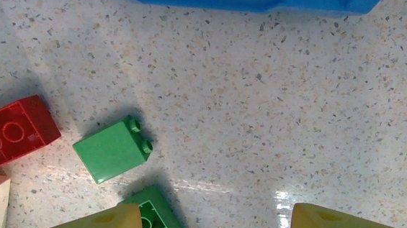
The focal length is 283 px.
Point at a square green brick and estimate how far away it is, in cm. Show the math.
Position in the image: (114, 148)
Endpoints: (84, 165), (142, 135)
Size in the image = √((142 − 84)² + (165 − 135)²) = 65 px
Real size ≈ 4.1 cm
Distance = focal length × real size / size in the image = 283 × 4.1 / 65 = 17.9 cm
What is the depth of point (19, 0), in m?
0.173
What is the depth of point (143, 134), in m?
0.195
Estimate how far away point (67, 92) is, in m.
0.187
